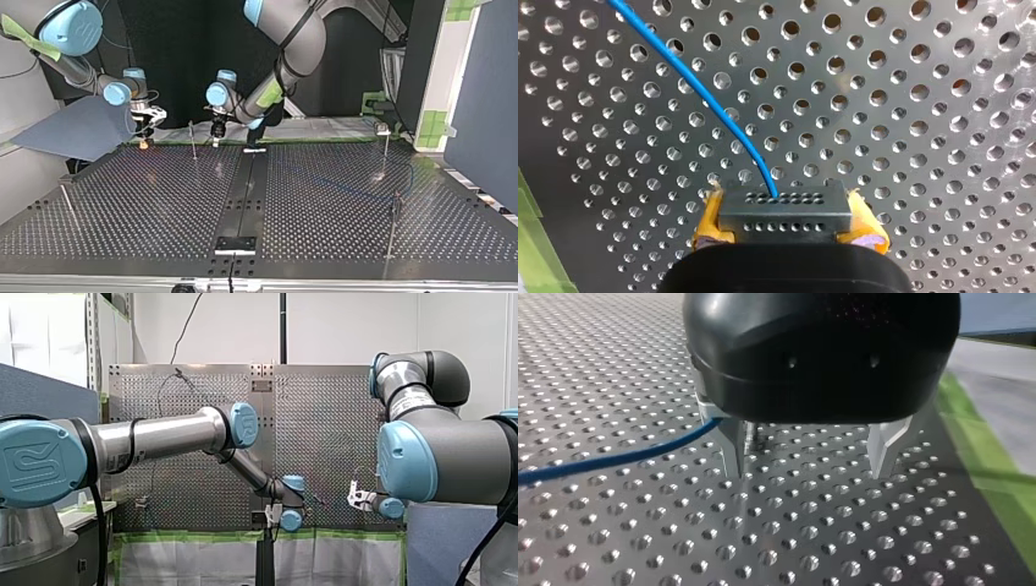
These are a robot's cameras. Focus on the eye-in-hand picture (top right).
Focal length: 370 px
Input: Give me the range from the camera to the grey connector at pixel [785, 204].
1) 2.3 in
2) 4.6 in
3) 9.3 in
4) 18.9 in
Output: 2) 4.6 in
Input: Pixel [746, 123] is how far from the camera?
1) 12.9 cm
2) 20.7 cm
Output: 2) 20.7 cm
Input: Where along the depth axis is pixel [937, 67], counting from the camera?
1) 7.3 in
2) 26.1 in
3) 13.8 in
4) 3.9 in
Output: 1) 7.3 in
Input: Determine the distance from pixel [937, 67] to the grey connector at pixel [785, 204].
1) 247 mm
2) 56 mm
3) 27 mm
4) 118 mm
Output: 4) 118 mm
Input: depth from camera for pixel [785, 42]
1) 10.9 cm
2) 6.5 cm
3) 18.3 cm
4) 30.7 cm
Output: 3) 18.3 cm
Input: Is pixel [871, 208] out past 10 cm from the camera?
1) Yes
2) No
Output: 1) Yes
